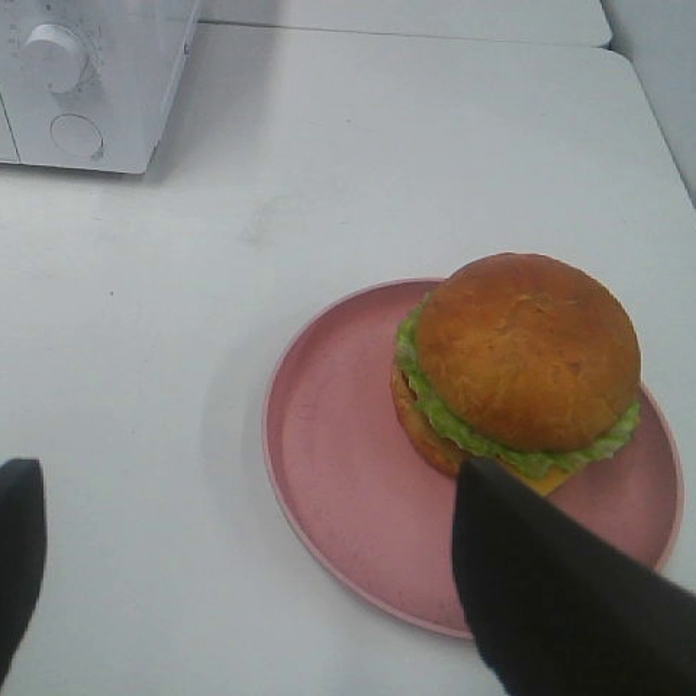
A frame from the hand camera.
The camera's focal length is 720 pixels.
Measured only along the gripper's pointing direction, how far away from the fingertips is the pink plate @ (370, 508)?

About 0.203 meters.

